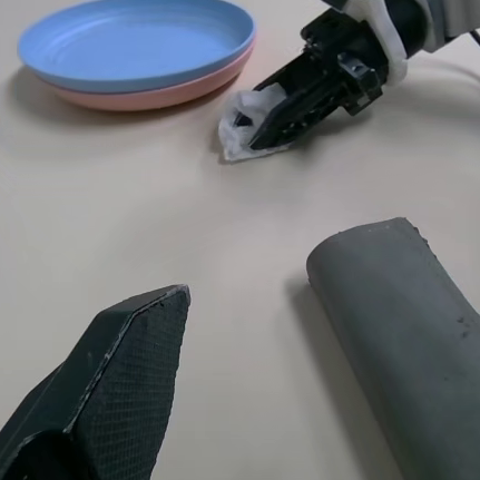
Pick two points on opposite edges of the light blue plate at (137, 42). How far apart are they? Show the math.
True size ≈ 19.2 cm
Edge pixels: (19, 55), (254, 31)
Size in pixels = √((254 - 19)² + (55 - 31)²) = 236 px
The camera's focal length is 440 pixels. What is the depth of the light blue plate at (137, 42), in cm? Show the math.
Distance from the camera = focal length × true size / size in pixels = 440 × 19.2 / 236 = 35.8 cm
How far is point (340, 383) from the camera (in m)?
0.191
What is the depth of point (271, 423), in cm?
18.0
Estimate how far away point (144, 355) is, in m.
0.076
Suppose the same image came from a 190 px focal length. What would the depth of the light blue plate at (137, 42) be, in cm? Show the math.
Distance from the camera = focal length × true size / size in pixels = 190 × 19.2 / 236 = 15.5 cm
